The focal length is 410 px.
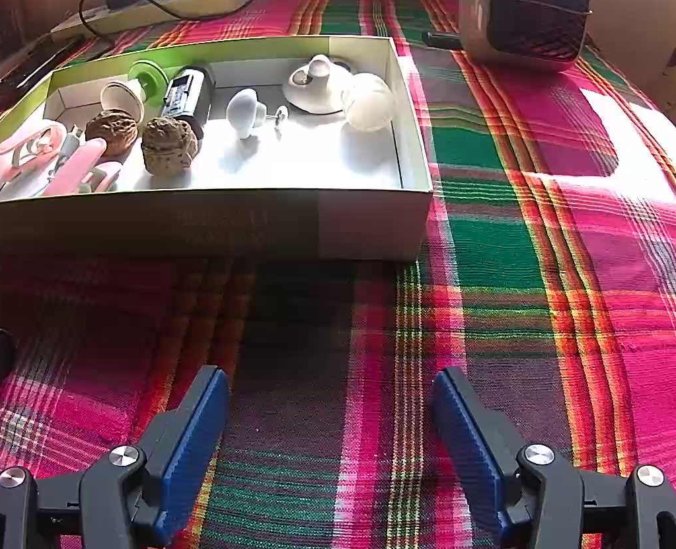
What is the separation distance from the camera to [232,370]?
0.127 metres

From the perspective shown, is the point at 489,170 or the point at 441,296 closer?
the point at 441,296

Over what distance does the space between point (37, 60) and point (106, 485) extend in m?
0.469

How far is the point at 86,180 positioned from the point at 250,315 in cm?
10.9

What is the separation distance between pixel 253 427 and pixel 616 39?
0.686m

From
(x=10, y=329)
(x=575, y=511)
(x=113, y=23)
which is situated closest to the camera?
(x=575, y=511)

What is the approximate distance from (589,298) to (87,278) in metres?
0.209

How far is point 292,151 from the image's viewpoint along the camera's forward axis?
0.642 feet

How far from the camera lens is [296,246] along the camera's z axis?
0.148 m

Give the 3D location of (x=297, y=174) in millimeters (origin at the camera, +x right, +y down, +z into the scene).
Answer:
(-19, -47, 185)

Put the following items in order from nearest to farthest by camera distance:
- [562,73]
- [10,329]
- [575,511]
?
[575,511], [10,329], [562,73]

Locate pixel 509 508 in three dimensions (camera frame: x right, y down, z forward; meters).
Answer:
(0.033, 0.045, 0.064)

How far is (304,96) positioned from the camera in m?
0.212

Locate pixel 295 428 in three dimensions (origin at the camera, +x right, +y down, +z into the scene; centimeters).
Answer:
(-1.3, 4.6, 11.6)

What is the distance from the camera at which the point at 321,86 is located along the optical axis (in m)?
0.210

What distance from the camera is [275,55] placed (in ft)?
0.735

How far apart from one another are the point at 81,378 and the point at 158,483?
0.079 m

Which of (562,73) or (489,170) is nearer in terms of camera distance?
(489,170)

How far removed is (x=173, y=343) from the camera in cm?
13.2

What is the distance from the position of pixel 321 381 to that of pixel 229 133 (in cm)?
14.6

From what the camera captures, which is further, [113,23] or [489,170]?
[113,23]

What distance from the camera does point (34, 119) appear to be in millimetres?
205

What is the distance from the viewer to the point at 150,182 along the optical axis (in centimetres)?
18.2
